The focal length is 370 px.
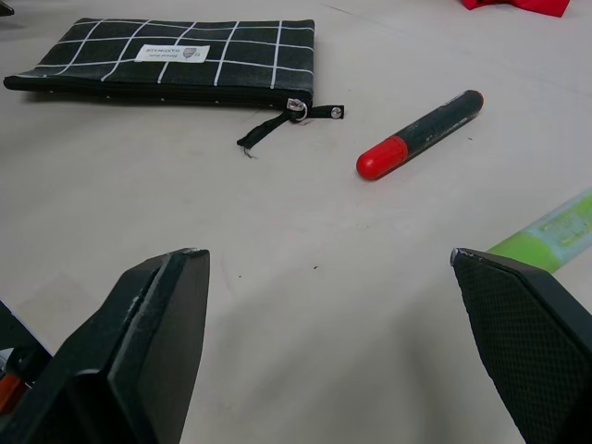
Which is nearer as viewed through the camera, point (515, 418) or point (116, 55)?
point (515, 418)

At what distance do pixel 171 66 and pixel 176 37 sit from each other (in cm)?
4.3

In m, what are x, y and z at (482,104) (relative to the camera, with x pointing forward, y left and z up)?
(0.256, -0.134, 0.083)

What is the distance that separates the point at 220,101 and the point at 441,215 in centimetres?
16.6

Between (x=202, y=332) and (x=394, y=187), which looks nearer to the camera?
(x=202, y=332)

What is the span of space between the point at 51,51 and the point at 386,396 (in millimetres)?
330

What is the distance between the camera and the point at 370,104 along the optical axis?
0.271 meters

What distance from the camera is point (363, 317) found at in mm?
162

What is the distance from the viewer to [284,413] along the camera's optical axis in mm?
137

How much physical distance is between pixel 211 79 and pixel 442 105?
6.32 inches

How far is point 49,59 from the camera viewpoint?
0.270m

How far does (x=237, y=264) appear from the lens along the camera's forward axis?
0.590ft

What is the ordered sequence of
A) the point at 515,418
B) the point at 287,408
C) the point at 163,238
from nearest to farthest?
the point at 515,418, the point at 287,408, the point at 163,238

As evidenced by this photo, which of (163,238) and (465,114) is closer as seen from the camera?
(163,238)

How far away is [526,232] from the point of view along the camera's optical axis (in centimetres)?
18.8

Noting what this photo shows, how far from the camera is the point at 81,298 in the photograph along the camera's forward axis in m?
0.167

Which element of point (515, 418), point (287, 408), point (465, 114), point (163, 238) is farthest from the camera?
point (465, 114)

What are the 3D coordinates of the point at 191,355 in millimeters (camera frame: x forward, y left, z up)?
(79, 22, -29)

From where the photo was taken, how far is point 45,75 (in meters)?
0.253

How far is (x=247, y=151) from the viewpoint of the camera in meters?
0.235

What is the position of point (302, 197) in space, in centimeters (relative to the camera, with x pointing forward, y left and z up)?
(21.0, -0.6, 1.4)

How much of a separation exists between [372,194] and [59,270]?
6.61 inches

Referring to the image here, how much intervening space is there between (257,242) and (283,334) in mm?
51
